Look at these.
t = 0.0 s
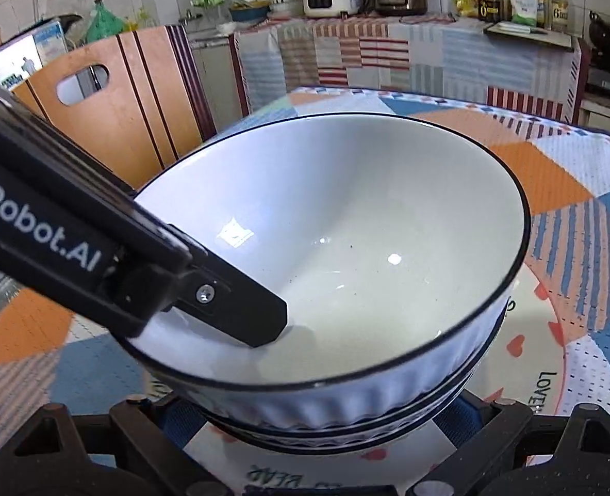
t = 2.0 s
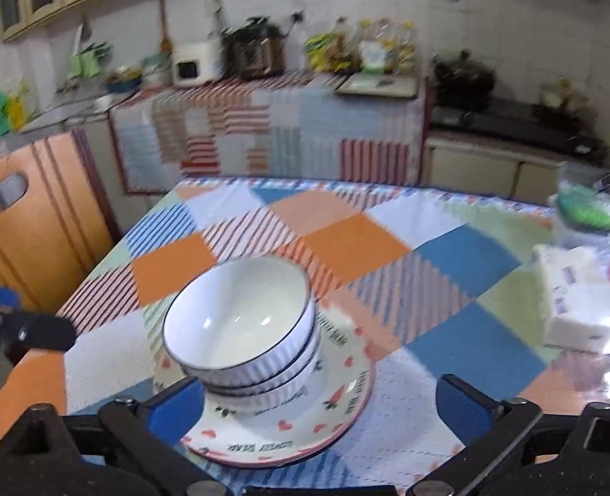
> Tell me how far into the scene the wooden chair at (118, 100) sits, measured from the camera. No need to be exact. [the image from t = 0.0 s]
0.57 metres
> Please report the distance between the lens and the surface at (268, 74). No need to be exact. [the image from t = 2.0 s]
1.52 metres
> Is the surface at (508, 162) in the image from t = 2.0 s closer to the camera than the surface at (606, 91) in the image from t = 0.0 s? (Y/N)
N
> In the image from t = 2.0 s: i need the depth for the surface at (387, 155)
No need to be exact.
1.35 metres
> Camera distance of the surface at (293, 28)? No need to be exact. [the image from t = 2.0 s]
1.54 metres
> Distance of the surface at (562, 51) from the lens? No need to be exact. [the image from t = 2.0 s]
1.23 metres
